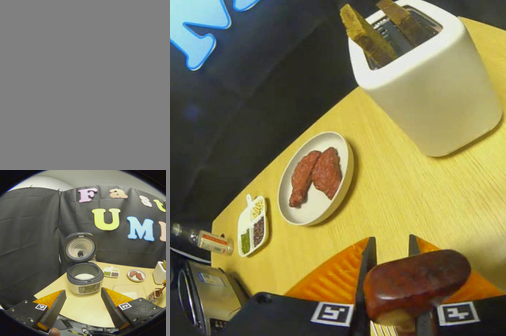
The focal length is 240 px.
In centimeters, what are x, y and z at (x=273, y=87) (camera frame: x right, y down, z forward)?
(-17.8, -23.0, 56.8)

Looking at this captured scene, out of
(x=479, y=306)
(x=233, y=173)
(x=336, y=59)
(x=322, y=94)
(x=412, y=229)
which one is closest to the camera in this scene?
(x=479, y=306)

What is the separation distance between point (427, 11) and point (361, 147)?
0.274m

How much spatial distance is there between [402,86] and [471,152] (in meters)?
0.144

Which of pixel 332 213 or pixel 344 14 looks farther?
pixel 332 213

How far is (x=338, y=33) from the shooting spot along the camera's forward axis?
491 mm

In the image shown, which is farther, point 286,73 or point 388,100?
point 286,73

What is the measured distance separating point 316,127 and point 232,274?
0.550 meters

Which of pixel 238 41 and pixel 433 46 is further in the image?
pixel 238 41

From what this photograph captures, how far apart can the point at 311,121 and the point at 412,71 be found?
1.658 ft

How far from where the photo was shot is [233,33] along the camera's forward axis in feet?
1.474

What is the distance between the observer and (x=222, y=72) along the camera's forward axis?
51.3 cm

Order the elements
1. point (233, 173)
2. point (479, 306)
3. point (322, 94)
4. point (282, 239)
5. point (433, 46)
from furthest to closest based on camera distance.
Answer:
point (233, 173) > point (322, 94) > point (282, 239) > point (433, 46) > point (479, 306)

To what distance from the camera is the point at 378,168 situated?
0.358 m

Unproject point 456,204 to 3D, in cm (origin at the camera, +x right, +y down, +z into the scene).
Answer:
(13.3, 5.1, 24.3)

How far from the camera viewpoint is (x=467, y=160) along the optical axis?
254 millimetres

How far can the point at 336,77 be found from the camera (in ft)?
1.881

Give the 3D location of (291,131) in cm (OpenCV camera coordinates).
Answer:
(-13.8, -11.5, 66.5)

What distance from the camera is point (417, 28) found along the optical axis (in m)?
0.168

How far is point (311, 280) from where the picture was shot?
0.098 meters

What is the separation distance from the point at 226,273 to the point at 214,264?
0.279m

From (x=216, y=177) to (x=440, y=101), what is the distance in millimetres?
758

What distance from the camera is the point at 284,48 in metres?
0.502
